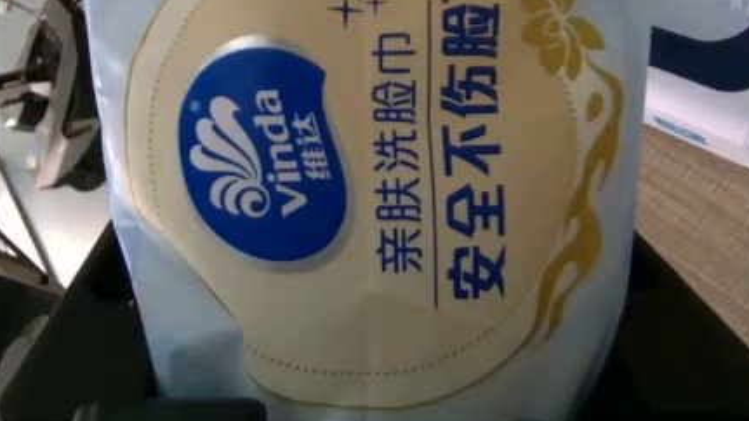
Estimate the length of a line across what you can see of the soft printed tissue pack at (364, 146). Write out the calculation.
True size ≈ 6.1 cm
Endpoints: (105, 146), (638, 146)
Apparent size = 638 - 105 = 533 px
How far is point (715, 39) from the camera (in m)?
0.161
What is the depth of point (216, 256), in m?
0.064
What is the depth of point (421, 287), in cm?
6.0
